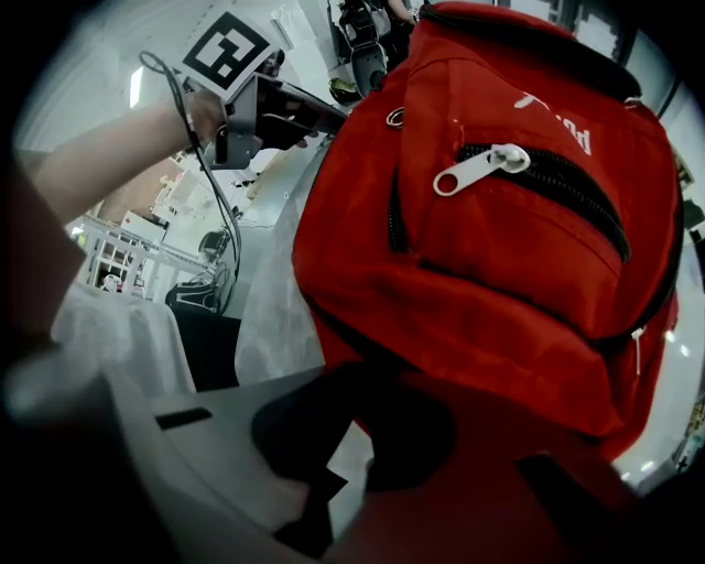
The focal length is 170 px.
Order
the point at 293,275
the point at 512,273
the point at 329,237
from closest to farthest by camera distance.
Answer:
the point at 512,273
the point at 329,237
the point at 293,275

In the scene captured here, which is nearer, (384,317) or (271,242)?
(384,317)

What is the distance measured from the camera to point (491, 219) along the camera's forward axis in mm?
62

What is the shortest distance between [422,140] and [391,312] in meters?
0.10

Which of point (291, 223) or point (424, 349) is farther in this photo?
point (291, 223)

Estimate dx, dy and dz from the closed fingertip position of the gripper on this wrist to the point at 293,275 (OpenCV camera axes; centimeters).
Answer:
(-5.2, -5.8, 4.0)

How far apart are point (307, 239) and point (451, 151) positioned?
10.3cm

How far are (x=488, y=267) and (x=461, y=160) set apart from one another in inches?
2.16

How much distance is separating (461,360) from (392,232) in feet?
0.27

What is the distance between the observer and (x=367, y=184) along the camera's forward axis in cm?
12.0

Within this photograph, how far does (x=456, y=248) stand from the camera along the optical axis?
7.5cm

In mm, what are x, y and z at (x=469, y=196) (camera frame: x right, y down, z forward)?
(53, -40, 66)

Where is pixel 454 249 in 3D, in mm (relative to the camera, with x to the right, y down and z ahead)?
(48, -16, 76)

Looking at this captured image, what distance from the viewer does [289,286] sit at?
0.14 metres

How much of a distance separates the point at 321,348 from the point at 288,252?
3.72 inches

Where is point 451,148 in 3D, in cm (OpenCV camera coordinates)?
(4.8, -6.9, 6.6)

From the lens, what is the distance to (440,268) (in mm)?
81

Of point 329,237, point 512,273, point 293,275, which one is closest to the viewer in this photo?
point 512,273

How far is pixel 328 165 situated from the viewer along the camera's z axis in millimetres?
118

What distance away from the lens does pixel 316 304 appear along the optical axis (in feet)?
0.41

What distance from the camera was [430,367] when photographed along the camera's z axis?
0.271 feet

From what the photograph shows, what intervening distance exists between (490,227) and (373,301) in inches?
2.82

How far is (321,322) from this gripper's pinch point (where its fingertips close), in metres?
0.04

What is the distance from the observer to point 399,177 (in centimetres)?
9.4

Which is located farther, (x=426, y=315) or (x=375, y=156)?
(x=375, y=156)

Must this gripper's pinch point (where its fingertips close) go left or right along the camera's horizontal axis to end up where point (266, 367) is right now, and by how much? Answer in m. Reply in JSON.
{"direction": "left", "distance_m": 0.076}

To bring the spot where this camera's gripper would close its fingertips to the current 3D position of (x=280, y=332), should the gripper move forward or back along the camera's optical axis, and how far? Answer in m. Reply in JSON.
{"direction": "forward", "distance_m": 0.028}
